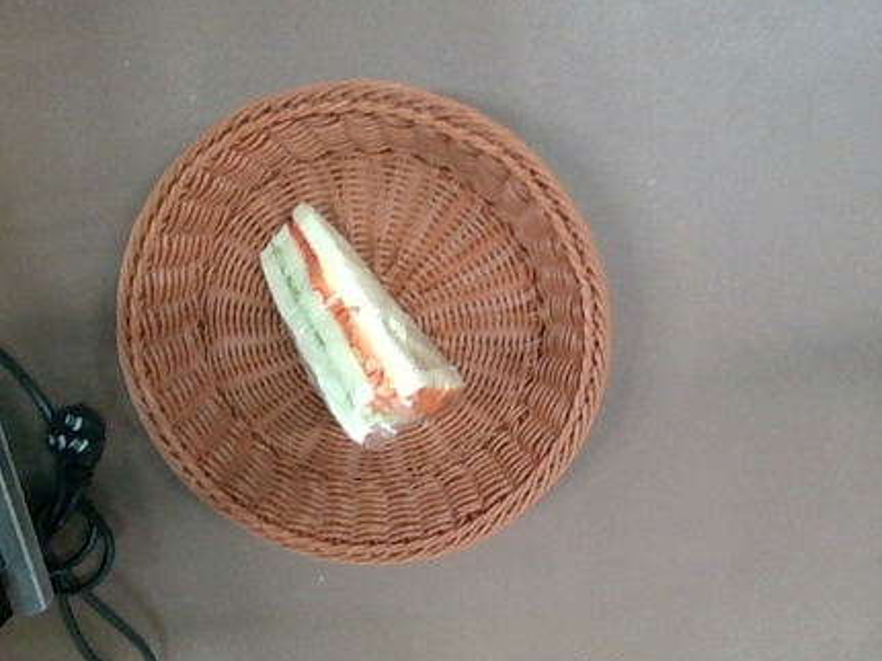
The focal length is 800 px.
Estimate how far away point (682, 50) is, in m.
0.48
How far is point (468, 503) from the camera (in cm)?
52.4
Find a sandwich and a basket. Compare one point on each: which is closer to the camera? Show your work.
Sandwich: at (353, 323), depth ≈ 43.0 cm
Basket: at (480, 450), depth ≈ 53.4 cm
Compare the depths: 43.0 < 53.4
Closer: sandwich
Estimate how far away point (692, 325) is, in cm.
52.6
